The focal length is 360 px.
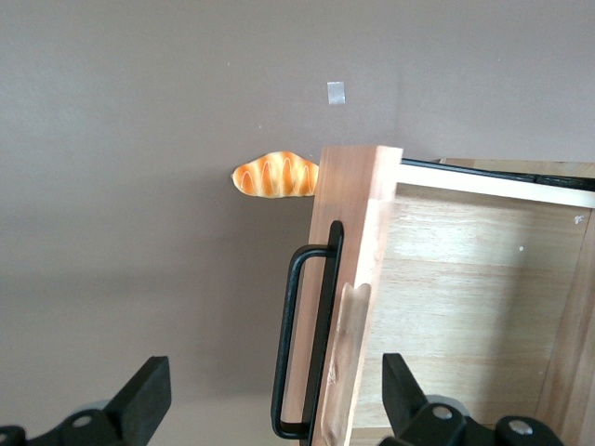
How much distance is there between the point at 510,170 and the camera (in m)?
0.412

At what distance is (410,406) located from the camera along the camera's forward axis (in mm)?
112

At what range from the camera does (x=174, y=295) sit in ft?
1.728

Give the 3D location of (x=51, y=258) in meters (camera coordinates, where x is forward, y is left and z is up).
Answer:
(0.486, 0.338, -0.041)

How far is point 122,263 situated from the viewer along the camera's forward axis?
1.653 feet

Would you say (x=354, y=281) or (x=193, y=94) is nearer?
(x=354, y=281)

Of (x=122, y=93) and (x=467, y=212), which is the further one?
(x=122, y=93)

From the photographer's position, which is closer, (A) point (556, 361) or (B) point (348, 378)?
(B) point (348, 378)

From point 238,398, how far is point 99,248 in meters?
0.315

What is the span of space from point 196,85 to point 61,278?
32.1 cm

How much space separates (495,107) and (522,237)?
0.288 m

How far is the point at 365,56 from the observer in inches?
19.95

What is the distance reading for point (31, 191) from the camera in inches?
18.30

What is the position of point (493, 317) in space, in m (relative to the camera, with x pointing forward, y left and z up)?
(0.379, -0.204, -0.094)

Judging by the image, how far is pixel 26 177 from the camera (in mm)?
460

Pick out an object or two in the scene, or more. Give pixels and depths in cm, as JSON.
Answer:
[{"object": "black handle", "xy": [322, 345], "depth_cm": 26.8}]

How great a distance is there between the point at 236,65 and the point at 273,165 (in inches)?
5.62

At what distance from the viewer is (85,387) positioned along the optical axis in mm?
532
